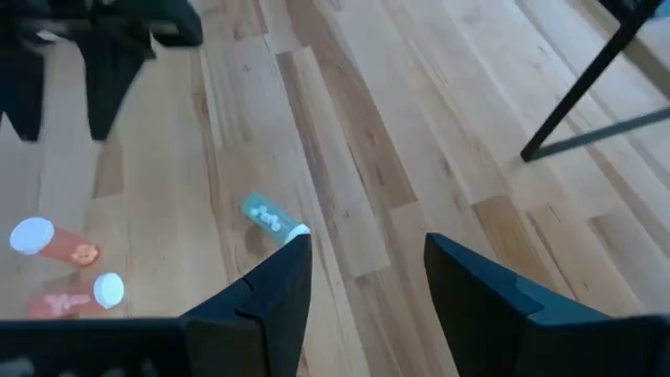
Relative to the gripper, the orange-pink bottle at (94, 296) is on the left.
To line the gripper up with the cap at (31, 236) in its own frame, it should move 24 cm to the left and 7 cm down.
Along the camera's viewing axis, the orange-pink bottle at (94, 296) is 28 cm out.
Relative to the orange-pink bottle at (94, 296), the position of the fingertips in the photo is higher.
